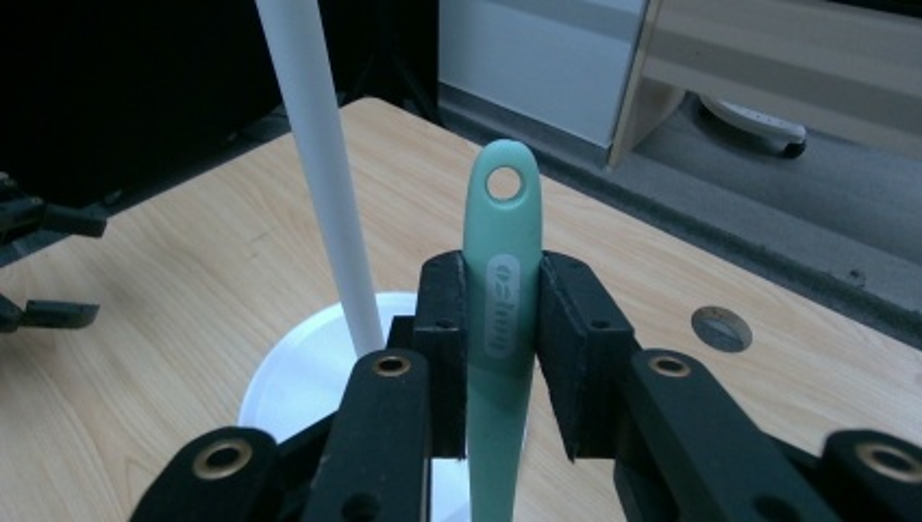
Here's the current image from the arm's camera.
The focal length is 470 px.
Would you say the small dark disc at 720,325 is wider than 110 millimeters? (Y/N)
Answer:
N
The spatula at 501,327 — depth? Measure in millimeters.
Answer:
The spatula at 501,327 sits about 107 millimeters away.
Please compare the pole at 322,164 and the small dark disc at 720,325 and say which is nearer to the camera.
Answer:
The closer one is the pole.
